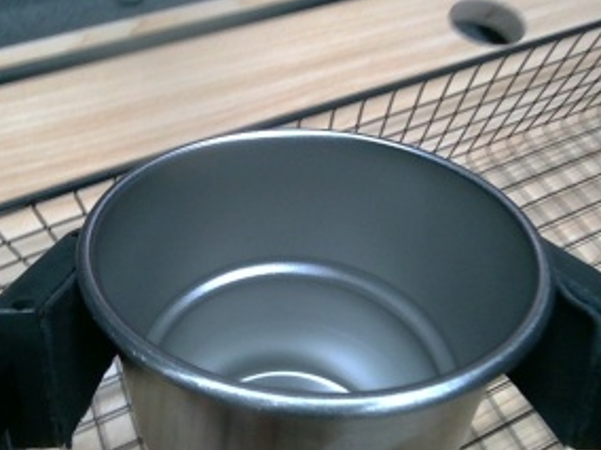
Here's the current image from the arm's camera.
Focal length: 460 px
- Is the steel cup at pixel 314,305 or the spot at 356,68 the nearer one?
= steel cup at pixel 314,305
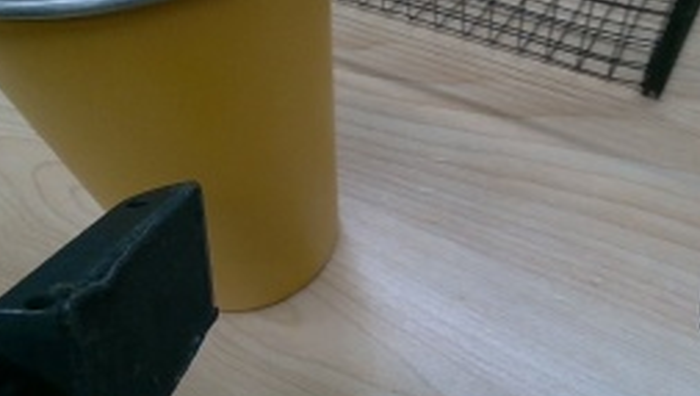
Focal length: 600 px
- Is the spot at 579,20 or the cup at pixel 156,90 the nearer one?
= cup at pixel 156,90
